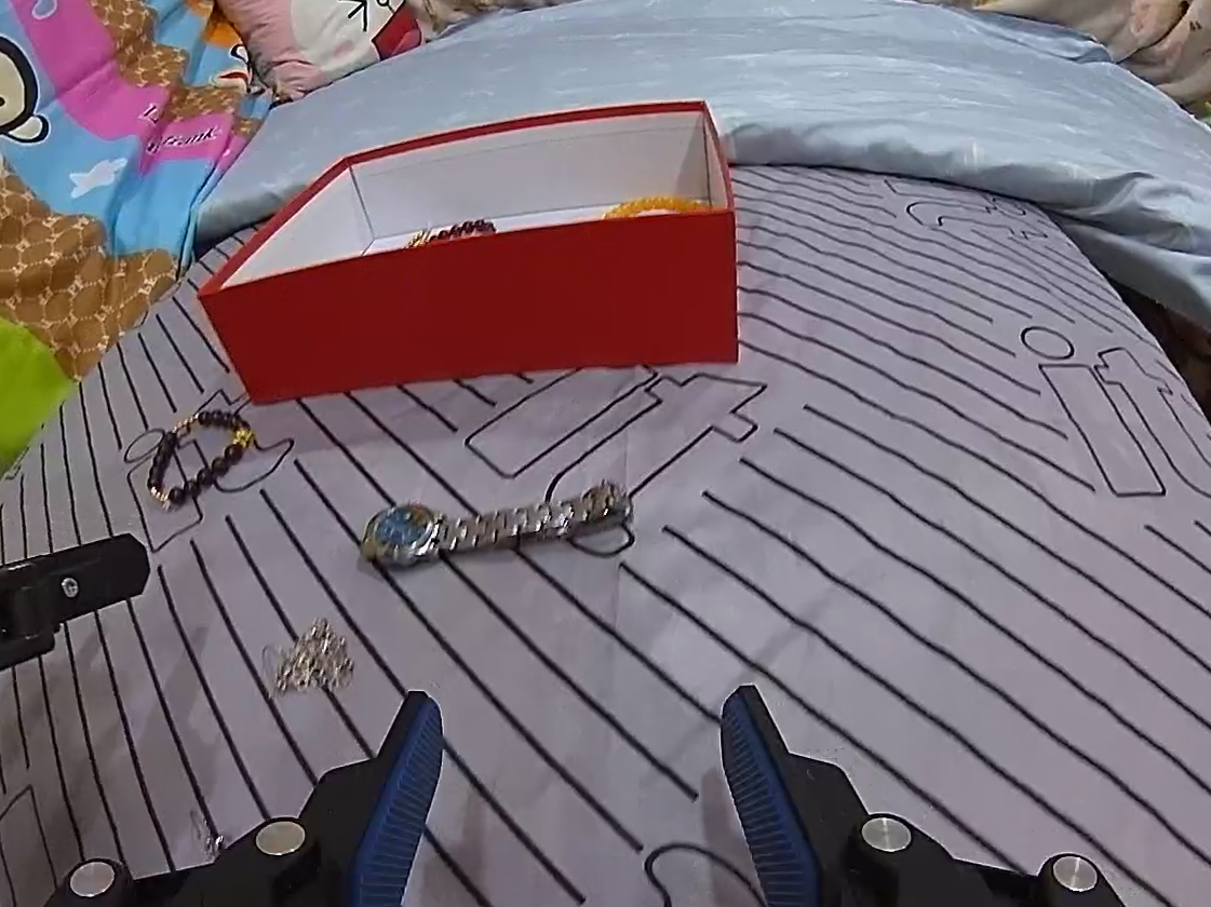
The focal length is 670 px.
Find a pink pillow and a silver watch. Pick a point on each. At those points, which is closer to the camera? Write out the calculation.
Pink pillow: pixel (317, 9), depth ~ 71.5 cm
Silver watch: pixel (406, 535), depth ~ 21.7 cm
Comparison: 21.7 < 71.5
Answer: silver watch
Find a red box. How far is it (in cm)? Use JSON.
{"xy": [322, 301], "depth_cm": 24.5}
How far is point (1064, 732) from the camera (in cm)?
13.9
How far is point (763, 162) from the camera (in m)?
0.384
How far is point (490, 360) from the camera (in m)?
0.264
